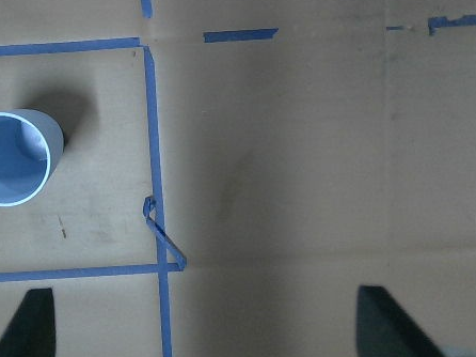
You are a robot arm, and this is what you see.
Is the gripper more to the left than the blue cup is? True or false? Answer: false
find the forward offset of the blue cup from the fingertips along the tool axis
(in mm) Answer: 329
